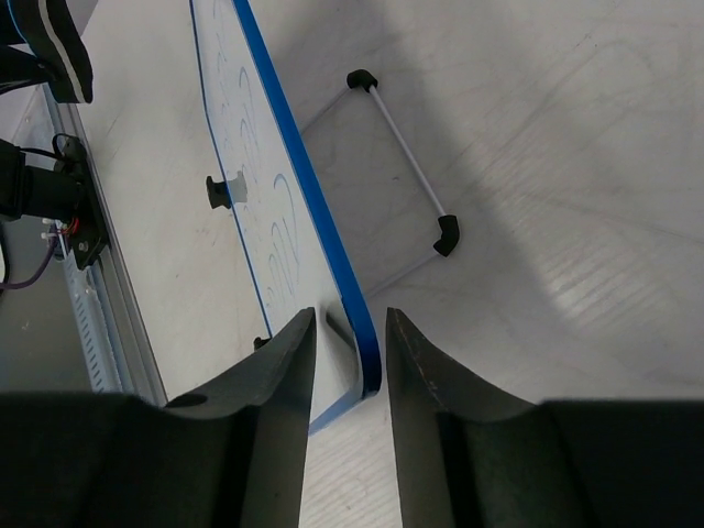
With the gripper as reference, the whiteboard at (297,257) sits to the left.
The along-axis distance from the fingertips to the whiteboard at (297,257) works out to 3.0cm.
